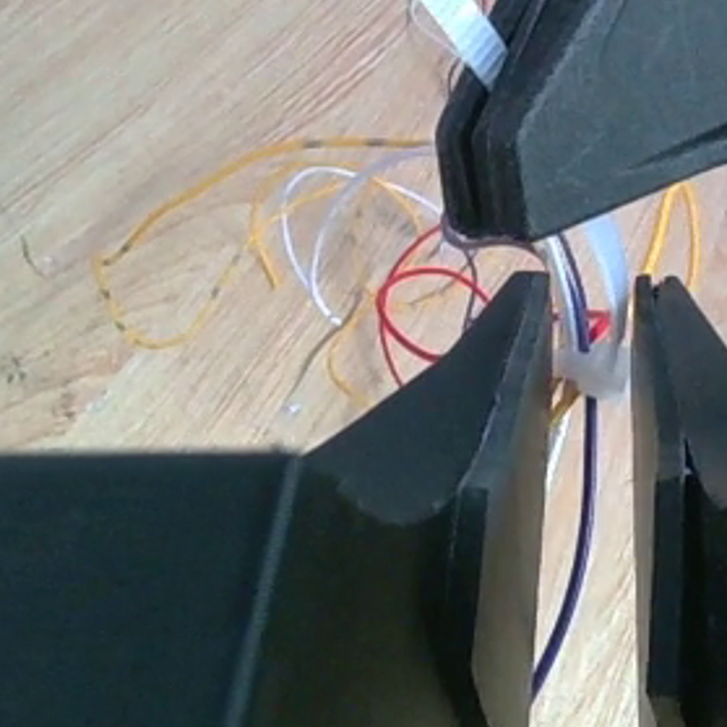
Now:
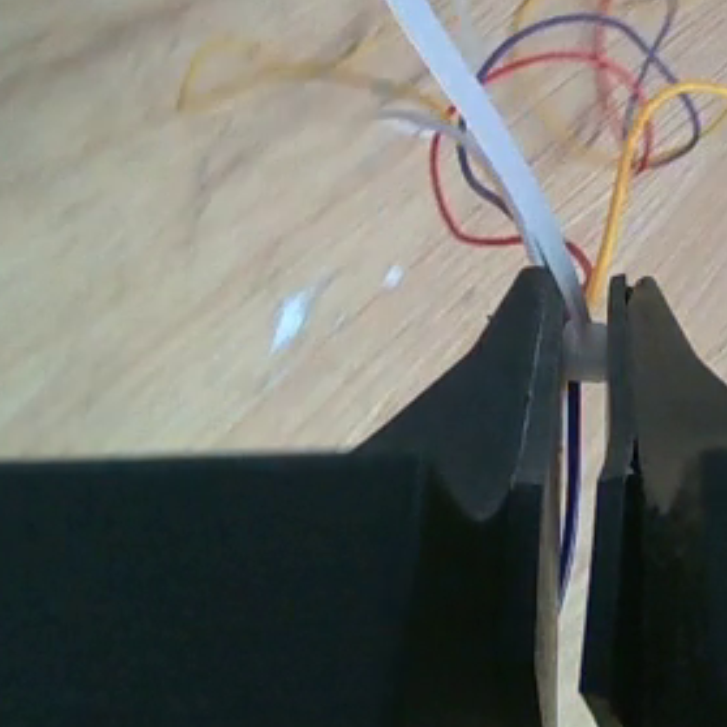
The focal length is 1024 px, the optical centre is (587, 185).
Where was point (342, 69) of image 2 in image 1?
hidden
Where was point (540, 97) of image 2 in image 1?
hidden
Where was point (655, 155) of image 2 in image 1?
hidden
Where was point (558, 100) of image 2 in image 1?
hidden
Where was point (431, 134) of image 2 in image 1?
hidden
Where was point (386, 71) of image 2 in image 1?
hidden
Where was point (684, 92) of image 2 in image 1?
hidden
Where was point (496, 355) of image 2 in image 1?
on the gripper
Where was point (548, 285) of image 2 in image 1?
on the gripper
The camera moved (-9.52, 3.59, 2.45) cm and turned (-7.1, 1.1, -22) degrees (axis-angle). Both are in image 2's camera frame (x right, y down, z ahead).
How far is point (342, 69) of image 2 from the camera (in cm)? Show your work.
Match in image 1: hidden, so can't triangulate
Depth ≈ 30.3 cm
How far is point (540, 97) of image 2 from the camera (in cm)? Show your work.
Match in image 1: hidden, so can't triangulate
Depth ≈ 35.7 cm
